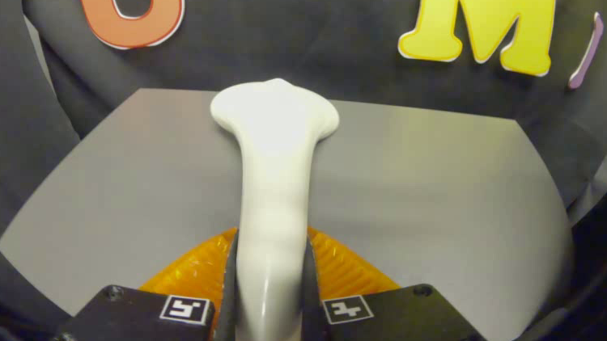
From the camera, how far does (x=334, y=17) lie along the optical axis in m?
0.328

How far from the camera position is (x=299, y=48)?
37.6cm

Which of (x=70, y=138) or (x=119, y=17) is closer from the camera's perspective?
(x=119, y=17)

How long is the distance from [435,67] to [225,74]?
380 millimetres

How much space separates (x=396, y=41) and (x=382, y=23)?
0.042m

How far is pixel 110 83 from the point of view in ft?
1.400

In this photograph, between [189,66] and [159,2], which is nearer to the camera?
[159,2]

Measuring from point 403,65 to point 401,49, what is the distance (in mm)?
36

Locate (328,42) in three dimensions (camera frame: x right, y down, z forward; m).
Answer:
(0.046, -0.229, 0.364)

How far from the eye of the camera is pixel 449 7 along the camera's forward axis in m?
0.274

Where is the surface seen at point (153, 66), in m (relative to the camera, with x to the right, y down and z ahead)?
(-0.290, -0.223, 0.405)

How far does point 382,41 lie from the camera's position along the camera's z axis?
353 mm

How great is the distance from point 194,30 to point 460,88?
50.1 centimetres

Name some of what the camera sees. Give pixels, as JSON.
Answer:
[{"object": "pale strip", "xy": [36, 44]}, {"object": "steamer", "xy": [272, 189]}, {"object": "grey board", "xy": [429, 197]}]

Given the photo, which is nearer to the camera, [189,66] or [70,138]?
[189,66]

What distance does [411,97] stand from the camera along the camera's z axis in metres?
0.436

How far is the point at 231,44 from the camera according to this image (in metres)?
0.373

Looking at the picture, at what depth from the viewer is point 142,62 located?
396 mm
